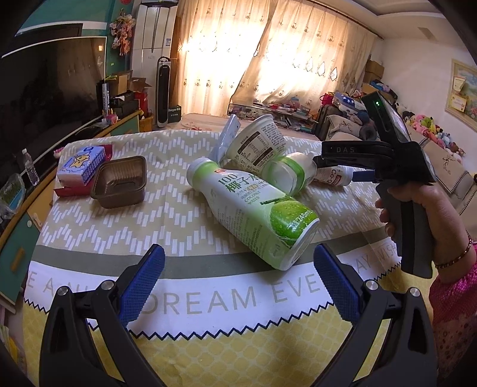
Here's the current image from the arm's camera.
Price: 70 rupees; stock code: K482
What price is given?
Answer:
The price given is 70 rupees.
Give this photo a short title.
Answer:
Containers on a patterned tablecloth
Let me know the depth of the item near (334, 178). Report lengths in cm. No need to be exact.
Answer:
26 centimetres.
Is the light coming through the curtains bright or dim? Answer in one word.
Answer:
Bright
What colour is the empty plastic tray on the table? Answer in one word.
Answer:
Brown
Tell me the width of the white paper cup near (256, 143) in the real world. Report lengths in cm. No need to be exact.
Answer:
5 centimetres.
